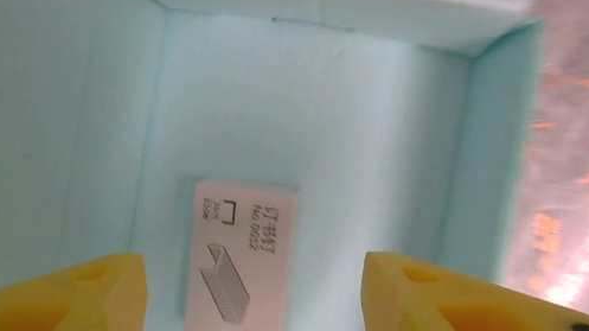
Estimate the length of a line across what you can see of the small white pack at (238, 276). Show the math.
Physical size ≈ 2.9 cm
Edge pixels: (190, 272), (288, 281)
Size in the image = √((288 - 190)² + (281 - 272)²) = 98 px
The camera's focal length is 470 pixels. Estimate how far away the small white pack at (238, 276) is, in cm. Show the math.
Distance from the camera = focal length · physical size / size in the image = 470 · 2.9 / 98 = 13.9 cm
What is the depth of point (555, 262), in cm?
13.3
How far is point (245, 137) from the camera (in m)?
0.15
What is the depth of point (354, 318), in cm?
14.6
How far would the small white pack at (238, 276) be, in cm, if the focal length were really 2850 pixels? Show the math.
Distance from the camera = focal length · physical size / size in the image = 2850 · 2.9 / 98 = 84.3 cm
